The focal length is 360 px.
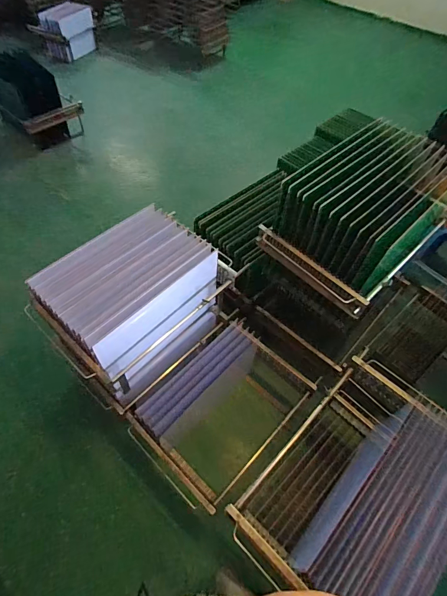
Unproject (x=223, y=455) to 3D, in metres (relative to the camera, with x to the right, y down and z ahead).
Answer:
(0.001, 0.631, 1.430)

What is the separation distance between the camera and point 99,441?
1356 mm

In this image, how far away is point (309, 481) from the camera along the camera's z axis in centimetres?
110.5

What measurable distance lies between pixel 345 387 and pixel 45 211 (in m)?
2.005

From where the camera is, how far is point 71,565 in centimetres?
119.9

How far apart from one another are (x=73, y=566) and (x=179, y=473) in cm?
53.1

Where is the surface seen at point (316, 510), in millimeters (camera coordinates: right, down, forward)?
(283, 645, 1084)

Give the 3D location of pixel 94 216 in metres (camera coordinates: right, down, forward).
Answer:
(-0.861, -0.539, 2.370)

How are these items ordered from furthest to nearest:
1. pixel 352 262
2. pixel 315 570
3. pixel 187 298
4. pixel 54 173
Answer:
pixel 54 173, pixel 187 298, pixel 352 262, pixel 315 570

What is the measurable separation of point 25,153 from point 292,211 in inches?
86.40

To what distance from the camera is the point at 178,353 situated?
1.347 metres

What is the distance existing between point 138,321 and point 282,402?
708 millimetres

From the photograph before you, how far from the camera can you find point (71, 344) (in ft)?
3.337

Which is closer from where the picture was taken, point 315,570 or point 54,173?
point 315,570

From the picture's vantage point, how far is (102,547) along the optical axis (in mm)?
1232

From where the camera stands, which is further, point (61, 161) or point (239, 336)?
point (61, 161)

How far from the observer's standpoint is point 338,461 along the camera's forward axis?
3.719 feet

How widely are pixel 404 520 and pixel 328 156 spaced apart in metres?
1.004

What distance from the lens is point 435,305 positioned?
1668mm

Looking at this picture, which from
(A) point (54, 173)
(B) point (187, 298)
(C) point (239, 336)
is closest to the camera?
(B) point (187, 298)

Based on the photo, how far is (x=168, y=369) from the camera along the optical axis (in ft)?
4.422

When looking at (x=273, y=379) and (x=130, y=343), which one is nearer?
(x=130, y=343)

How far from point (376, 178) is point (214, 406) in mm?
1027
